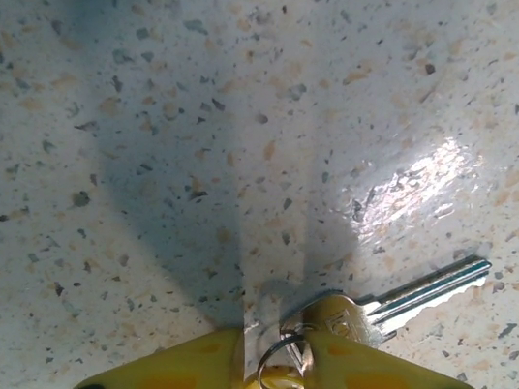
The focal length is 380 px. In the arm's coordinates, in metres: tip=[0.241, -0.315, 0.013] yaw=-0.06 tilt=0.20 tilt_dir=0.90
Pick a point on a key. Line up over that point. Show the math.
Key: at (413, 298)
Going straight down, the gripper lands at: (272, 345)
Error right in the image ≈ 0.035 m
Error up in the image ≈ 0.012 m
Image right, in the arm's axes = (cos(yaw), sin(yaw)) = (cos(-0.06), sin(-0.06)) = (0.998, -0.060)
Image up, in the arm's axes = (-sin(yaw), cos(yaw)) = (0.060, 0.998)
Move = error right × image right + error up × image up = 0.035 × (0.998, -0.060) + 0.012 × (0.060, 0.998) = (0.036, 0.010) m
Goal = tip + move = (0.241, -0.315) + (0.036, 0.010) = (0.277, -0.305) m
Length of the move = √(0.036² + 0.010²) = 0.037 m
Already lined up (within 0.02 m)? 0.037 ≥ 0.02, so no
